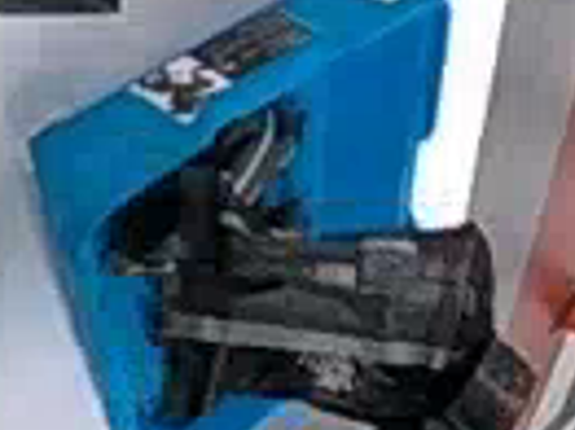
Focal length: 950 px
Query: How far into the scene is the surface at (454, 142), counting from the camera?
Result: Depth: 77.8 centimeters.
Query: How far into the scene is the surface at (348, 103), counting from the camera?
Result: Depth: 58.1 centimeters.
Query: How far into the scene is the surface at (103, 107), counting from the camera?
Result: Depth: 45.6 centimeters.
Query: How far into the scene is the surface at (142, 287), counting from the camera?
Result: Depth: 55.1 centimeters.
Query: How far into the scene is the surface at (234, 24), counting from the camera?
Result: Depth: 49.6 centimeters.
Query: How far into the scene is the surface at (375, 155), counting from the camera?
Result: Depth: 60.2 centimeters.
